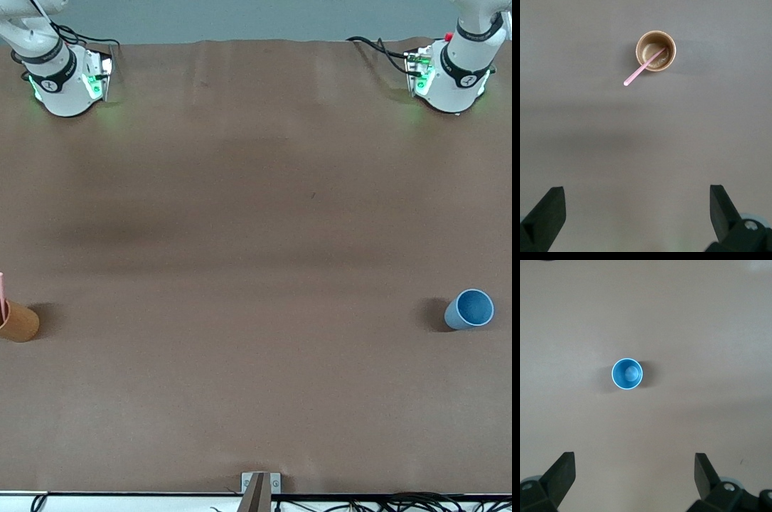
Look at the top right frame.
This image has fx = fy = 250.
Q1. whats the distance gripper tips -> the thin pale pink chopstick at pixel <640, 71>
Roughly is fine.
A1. Around 0.35 m to the thin pale pink chopstick at pixel <640, 71>.

